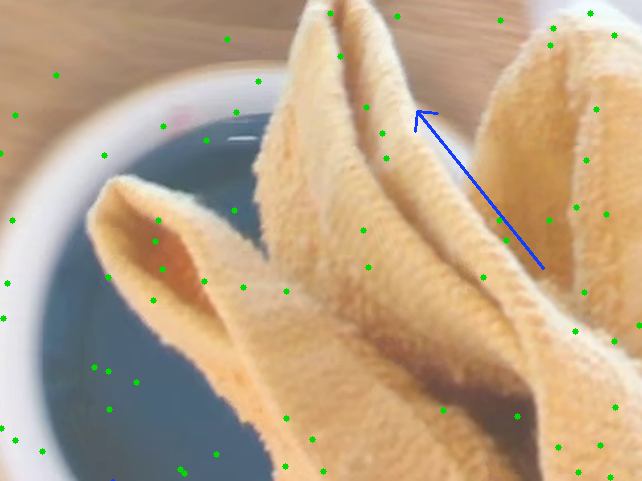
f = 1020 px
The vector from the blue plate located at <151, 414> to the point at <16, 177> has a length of 13 centimetres.
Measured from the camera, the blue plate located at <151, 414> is 46 centimetres away.
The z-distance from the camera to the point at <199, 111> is 48 centimetres.
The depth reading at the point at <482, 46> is 51 centimetres.
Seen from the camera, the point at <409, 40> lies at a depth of 51 centimetres.
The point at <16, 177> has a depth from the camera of 48 centimetres.
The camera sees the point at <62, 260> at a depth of 46 centimetres.
